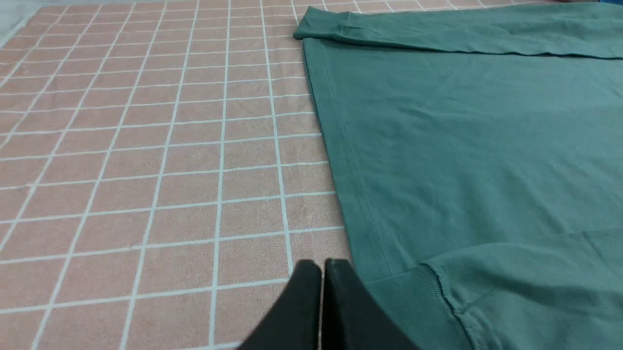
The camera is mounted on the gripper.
[request] Estimate the camera's range to the ribbed cuff @ column 413, row 301. I need it in centimeters. Roughly is fine. Digits only.
[reply] 26
[request] Guess how far pixel column 251, row 303 is from the lens. I need it in centimeters. Roughly is fine. Digits only.
[reply] 26
[request] How far off is pixel column 476, row 205 from whoever took this picture, in centimeters? Roughly is fine. Digits only.
[reply] 32
[request] Looking at this photo, what's the depth of pixel column 194, row 221, in centimeters? Roughly is fine. Digits only.
[reply] 32
[request] How far back from the lens is pixel column 310, row 162, in centimeters? Roughly is fine. Digits only.
[reply] 37
[request] Which of pixel column 327, row 42 and pixel column 74, row 244 is at the front, depth-wise?
[reply] pixel column 74, row 244
[request] Estimate the distance from the camera to pixel column 127, row 68. I need it in centimeters. Roughly is fine. Digits only.
[reply] 51
